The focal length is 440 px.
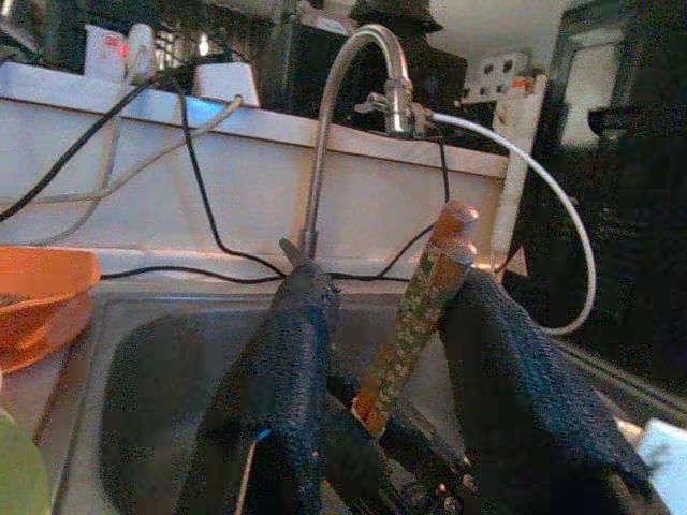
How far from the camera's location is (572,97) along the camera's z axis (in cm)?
58.2

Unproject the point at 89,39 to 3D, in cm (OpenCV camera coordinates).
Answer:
(-31.1, -26.4, 51.6)

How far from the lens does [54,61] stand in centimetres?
51.2

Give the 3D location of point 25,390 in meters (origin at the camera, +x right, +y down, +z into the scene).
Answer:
(-0.239, 0.098, 0.318)

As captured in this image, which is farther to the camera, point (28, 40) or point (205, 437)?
point (28, 40)

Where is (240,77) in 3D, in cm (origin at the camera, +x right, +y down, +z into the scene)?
(-12.9, -21.7, 51.9)

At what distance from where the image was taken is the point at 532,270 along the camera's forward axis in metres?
0.628

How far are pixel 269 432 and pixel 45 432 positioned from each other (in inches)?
11.88

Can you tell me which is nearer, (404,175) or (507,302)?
(507,302)

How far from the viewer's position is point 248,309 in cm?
54.6

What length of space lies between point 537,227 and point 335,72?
35.7 cm

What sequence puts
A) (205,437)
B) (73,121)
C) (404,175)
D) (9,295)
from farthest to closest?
(404,175)
(73,121)
(9,295)
(205,437)

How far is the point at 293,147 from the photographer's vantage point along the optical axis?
0.605 m

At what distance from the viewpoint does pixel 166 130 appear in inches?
20.80

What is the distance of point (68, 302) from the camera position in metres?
0.361

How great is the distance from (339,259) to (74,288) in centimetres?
37.6

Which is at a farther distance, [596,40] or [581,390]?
[596,40]

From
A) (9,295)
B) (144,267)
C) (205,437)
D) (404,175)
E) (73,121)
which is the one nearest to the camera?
(205,437)

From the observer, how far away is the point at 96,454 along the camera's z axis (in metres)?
0.270

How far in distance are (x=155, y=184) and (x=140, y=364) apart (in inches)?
8.83

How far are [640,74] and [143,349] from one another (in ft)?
2.124

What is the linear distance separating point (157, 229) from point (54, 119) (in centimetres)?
16.4

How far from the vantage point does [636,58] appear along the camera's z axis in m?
0.516
